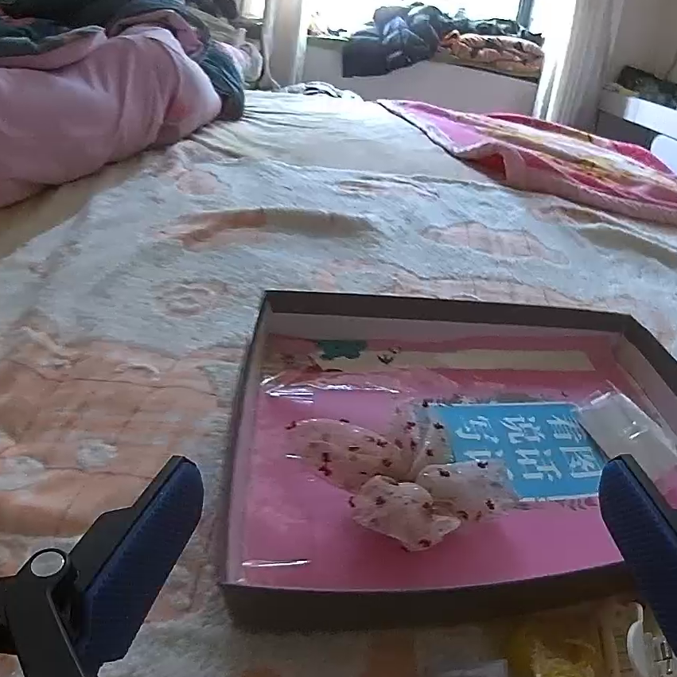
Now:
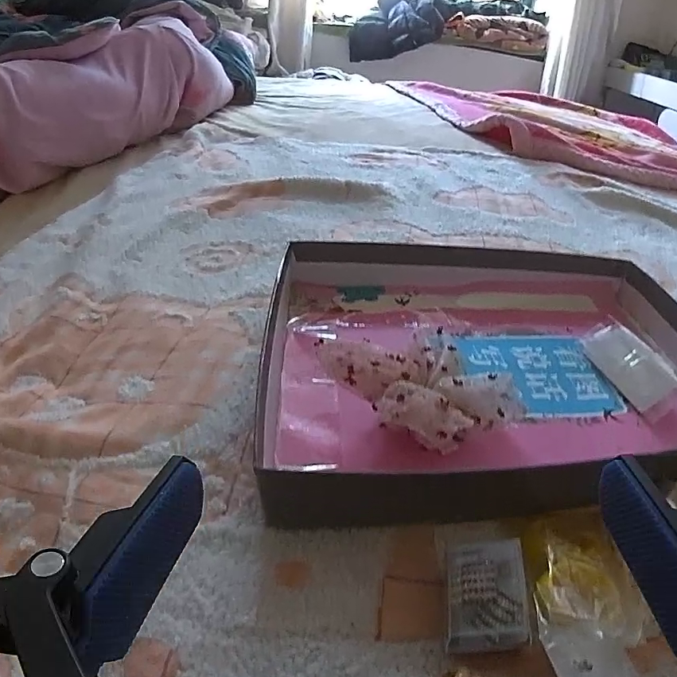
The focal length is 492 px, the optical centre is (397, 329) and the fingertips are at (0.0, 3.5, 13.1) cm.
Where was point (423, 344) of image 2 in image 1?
[407, 418]
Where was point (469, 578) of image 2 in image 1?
out of view
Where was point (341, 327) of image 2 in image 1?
[319, 391]
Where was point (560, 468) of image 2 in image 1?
[553, 579]
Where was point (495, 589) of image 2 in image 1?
out of view
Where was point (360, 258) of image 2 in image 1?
[341, 310]
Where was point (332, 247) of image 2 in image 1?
[311, 297]
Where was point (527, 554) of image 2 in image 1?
[513, 669]
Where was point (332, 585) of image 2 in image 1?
out of view
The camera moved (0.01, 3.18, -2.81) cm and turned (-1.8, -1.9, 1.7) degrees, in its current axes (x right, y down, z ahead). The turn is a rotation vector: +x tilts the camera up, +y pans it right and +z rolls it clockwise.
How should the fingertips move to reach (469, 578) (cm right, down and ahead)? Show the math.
Match in image 1: out of view, so can't triangulate
Depth by eye ≈ 16.6 cm
Right of the camera ≈ 2.7 cm
Down from the camera ≈ 9.4 cm
From the fingertips = (right, down, depth) − fingertips = (2.7, 9.4, 16.6) − (0.0, 3.5, 13.1) = (2.7, 5.9, 3.5) cm
Between the fingers? no
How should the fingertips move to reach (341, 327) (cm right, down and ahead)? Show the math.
Match in image 1: (319, 391)
Lens distortion: small
Without the rotation = (319, 391) rotated by (1.8, 1.9, -1.7) degrees = (338, 377)
Disparity in y = 377 − 327 = 50 px
Pixels from centre = 377 − 329 = 48 px
Depth = (focal length × move down − pixels from centre × move ahead) / disparity = (492 × 3.18 − 48 × (-2.81)) / 50 = (1564.56 − (-134.88)) / 50 = 1699.44 / 50 = 34.0 cm
Right of the camera = (x − centre x) × depth / focal length = (341 − 397) × 34.0 / 492 = -3.9 cm
Down from the camera = (y − centre y) × depth / focal length = (327 − 329) × 34.0 / 492 = -0.1 cm
From the fingertips = (right, down, depth) − fingertips = (-3.9, -0.1, 34.0) − (0.0, 3.5, 13.1) = (-3.9, -3.6, 20.9) cm
Between the fingers? no
